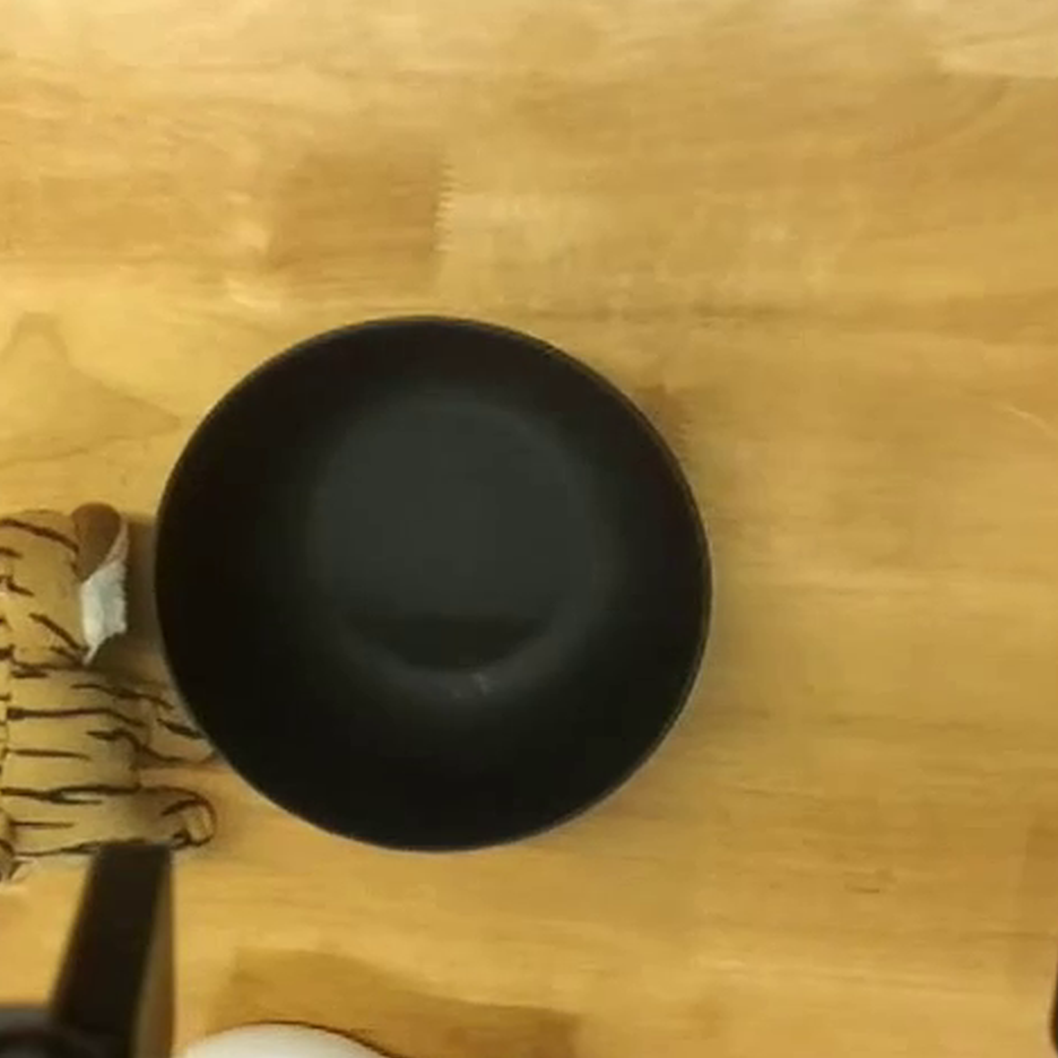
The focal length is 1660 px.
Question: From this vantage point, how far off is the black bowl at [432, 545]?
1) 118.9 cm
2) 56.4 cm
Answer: 2) 56.4 cm

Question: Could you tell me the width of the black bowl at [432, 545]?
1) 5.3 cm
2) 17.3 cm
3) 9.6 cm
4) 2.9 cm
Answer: 2) 17.3 cm

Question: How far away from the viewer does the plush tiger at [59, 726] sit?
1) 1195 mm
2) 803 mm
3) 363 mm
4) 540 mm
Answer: 4) 540 mm

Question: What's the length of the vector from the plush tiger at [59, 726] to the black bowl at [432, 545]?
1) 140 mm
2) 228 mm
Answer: 1) 140 mm

